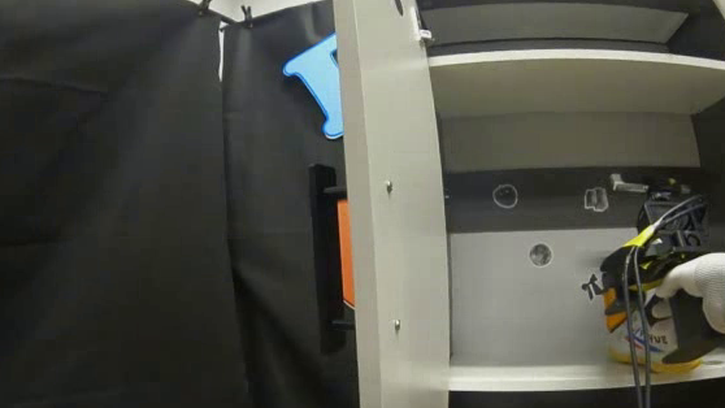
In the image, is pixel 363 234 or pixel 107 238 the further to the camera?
pixel 107 238

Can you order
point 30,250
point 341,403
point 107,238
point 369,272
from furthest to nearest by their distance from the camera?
point 341,403 → point 107,238 → point 30,250 → point 369,272

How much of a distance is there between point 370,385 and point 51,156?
0.746 metres

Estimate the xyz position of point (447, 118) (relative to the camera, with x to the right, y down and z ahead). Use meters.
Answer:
(0.144, -0.168, 0.690)

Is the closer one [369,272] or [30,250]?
[369,272]

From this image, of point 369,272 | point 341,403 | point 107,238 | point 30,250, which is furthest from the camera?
point 341,403

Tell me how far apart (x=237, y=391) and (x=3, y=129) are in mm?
819

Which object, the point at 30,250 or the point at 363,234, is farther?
the point at 30,250

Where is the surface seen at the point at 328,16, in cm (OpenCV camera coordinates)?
(-8.7, -60.0, 104.9)

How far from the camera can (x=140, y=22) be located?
0.841 meters

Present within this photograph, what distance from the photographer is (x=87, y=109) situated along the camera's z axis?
0.695 m

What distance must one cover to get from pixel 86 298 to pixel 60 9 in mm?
717

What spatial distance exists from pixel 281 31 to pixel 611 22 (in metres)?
0.843

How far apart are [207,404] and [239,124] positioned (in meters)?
0.779

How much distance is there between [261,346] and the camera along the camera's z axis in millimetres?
914

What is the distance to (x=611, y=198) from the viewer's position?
1.972ft

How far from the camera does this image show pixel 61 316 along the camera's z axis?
1.809 ft

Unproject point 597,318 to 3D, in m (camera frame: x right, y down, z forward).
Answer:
(0.390, 0.196, 0.581)

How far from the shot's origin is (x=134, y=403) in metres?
0.614

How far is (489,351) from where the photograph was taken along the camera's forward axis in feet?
2.045

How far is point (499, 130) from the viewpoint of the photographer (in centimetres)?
66.4

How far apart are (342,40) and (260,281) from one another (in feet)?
2.654

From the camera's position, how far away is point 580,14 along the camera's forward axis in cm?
55.9
